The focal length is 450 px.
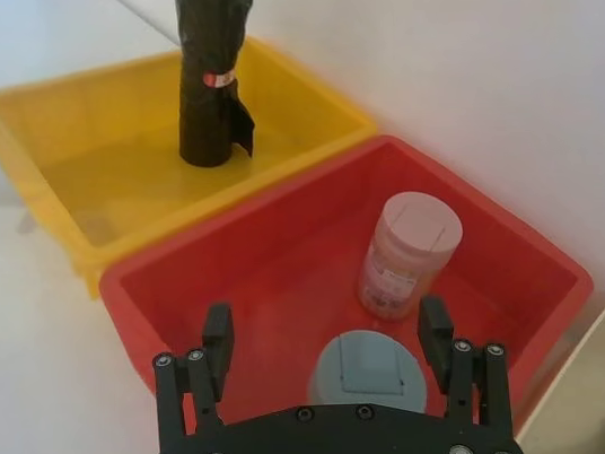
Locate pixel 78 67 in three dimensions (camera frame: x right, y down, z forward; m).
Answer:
(-0.230, -0.164, 0.450)

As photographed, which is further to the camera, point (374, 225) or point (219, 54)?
point (374, 225)

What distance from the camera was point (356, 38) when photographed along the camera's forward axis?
0.367 meters

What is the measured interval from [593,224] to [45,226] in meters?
0.344

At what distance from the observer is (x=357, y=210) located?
1.227 feet

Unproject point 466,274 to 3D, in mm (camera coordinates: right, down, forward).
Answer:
(126, 37, 339)

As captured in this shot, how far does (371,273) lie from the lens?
293mm

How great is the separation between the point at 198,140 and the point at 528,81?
9.71 inches

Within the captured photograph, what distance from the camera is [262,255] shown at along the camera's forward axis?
12.39 inches

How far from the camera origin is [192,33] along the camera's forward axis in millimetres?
290

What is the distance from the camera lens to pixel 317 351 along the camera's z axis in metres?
0.290

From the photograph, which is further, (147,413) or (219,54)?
(219,54)

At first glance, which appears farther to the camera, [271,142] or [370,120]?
[271,142]

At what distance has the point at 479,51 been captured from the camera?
302 mm

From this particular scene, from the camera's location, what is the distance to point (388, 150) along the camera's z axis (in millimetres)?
348

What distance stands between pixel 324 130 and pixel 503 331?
0.702ft

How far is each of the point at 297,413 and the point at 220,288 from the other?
19.5cm
